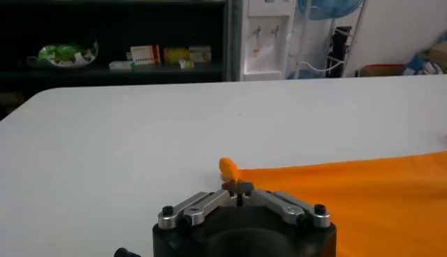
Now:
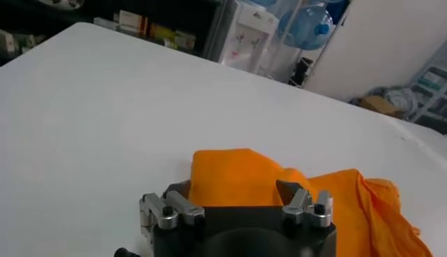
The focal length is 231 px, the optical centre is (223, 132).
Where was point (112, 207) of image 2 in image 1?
out of view
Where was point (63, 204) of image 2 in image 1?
out of view
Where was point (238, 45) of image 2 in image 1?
[257, 40]
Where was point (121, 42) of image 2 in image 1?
[90, 101]
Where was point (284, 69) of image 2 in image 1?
[318, 47]
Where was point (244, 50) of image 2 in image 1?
[266, 43]
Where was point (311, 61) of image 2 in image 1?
[350, 28]
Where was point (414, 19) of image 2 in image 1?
out of view
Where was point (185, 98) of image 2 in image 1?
[169, 169]
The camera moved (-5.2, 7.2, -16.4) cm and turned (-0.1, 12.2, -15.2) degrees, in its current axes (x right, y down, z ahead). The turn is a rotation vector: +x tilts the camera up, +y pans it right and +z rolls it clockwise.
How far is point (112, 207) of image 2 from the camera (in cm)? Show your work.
Match in image 1: out of view, so can't triangulate
Estimated depth ≈ 19.8 cm
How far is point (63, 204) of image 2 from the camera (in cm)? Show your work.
Match in image 1: out of view, so can't triangulate
Estimated depth ≈ 18.5 cm
